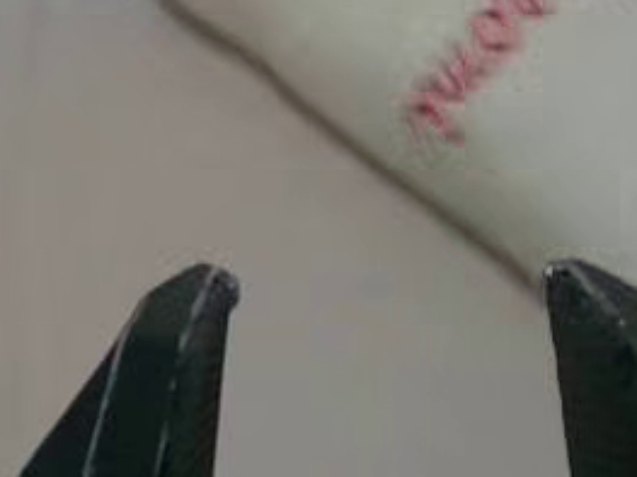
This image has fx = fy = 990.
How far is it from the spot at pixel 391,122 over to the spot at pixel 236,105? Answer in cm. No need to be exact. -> ~11 cm
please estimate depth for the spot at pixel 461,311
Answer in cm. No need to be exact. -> I'd estimate 48 cm.
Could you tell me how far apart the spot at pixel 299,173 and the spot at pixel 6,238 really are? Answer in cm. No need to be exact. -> My estimate is 16 cm.
